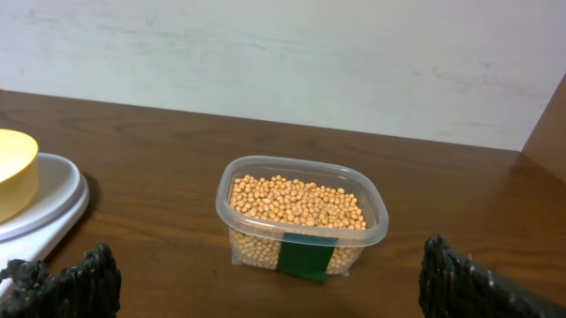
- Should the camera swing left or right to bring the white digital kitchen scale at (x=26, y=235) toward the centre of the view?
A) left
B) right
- A) left
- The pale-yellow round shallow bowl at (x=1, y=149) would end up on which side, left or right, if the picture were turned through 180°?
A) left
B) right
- B) right
